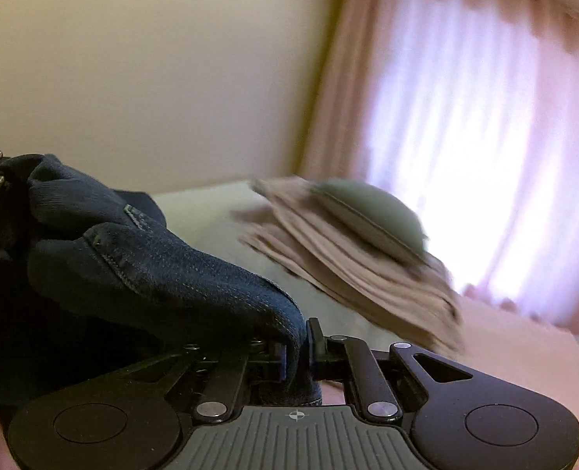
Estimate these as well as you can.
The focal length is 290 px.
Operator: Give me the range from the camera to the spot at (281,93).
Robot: 1265 mm
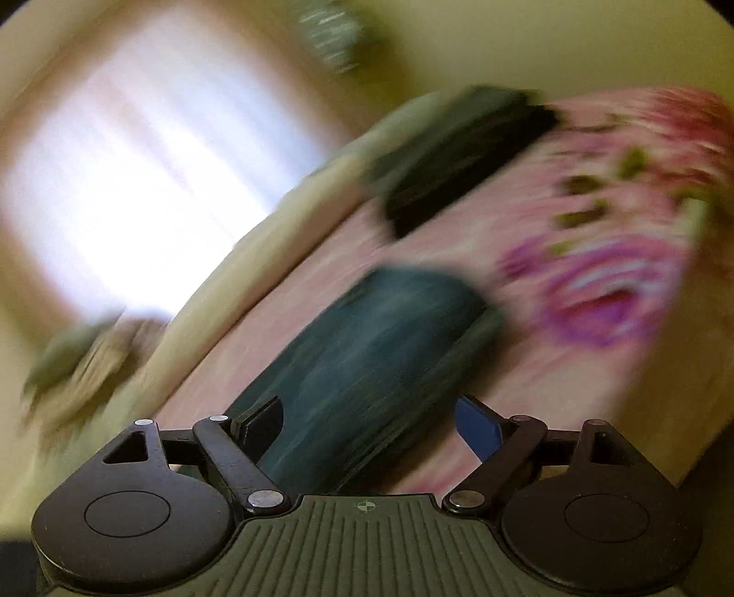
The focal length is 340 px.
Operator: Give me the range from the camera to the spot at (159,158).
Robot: 1425 mm
